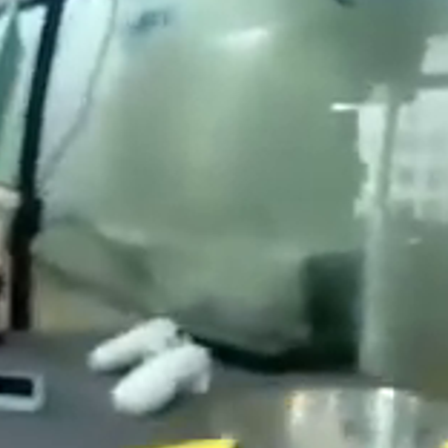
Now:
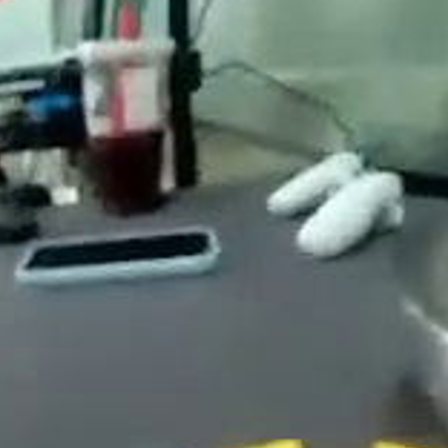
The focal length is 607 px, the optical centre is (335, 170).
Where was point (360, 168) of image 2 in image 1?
[173, 337]
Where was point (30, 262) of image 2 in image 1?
out of view
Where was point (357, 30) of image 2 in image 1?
[193, 198]
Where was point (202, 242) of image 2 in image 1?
[29, 387]
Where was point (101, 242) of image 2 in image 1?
out of view
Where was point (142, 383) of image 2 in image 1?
out of view
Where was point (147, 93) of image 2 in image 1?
out of view
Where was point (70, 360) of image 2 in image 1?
out of view
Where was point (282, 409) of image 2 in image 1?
out of view
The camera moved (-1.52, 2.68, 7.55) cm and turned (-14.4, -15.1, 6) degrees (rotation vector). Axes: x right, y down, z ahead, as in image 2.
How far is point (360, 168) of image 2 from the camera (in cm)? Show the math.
In image 1: (173, 337)
Lens distortion: too large to triangulate
Depth by eye ≈ 65.4 cm
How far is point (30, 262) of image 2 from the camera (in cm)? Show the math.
In image 1: out of view, so can't triangulate
Depth by eye ≈ 45.9 cm
